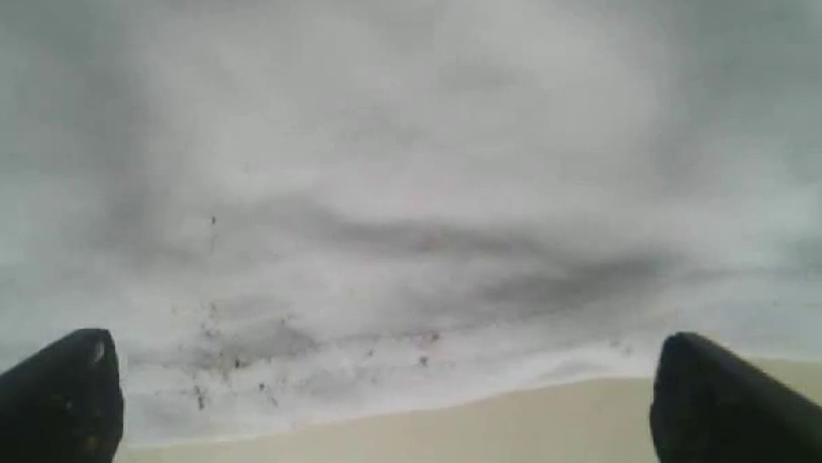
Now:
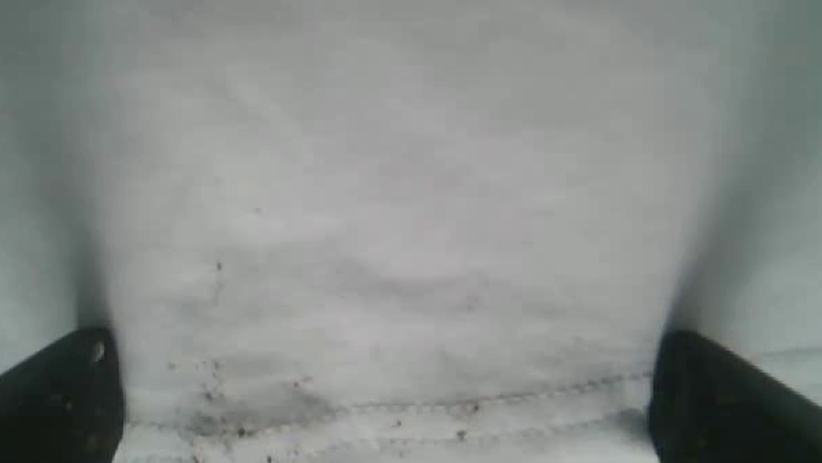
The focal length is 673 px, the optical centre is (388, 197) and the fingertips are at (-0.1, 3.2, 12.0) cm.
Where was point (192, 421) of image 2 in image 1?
[193, 357]
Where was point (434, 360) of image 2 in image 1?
[401, 296]
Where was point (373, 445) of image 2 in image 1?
[349, 373]
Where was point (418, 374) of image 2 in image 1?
[387, 309]
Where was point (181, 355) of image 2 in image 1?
[182, 301]
